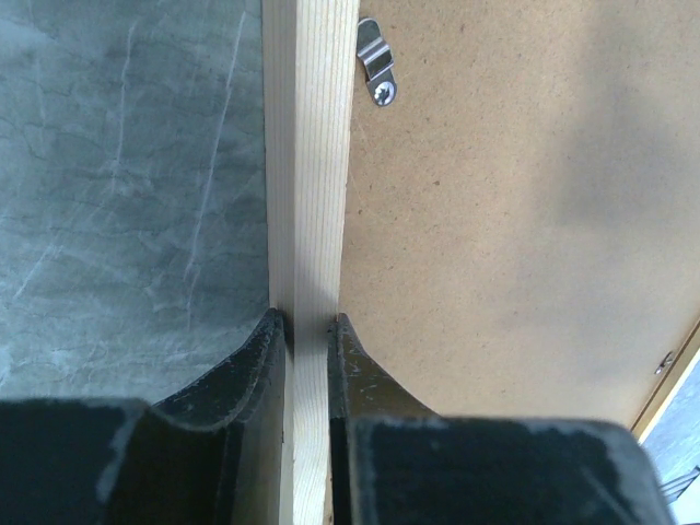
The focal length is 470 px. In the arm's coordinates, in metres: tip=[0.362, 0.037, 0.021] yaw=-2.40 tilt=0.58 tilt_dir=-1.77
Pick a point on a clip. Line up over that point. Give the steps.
Clip: at (375, 66)
Where the gripper would land: (298, 303)
Offset right in the image ≈ 0.019 m
Offset up in the image ≈ 0.073 m
Image right, in the arm's axes = (cos(yaw), sin(yaw)) = (cos(-2.40), sin(-2.40)) = (-0.737, -0.675)
Image up, in the arm's axes = (-sin(yaw), cos(yaw)) = (0.675, -0.737)
Move = offset right × image right + offset up × image up = 0.019 × (-0.737, -0.675) + 0.073 × (0.675, -0.737) = (0.035, -0.067) m
Target = tip + move = (0.362, 0.037) + (0.035, -0.067) = (0.397, -0.030) m
Distance to move = √(0.035² + (-0.067)²) = 0.076 m
Lined up to begin with (within 0.02 m)? 0.076 ≥ 0.02, so no
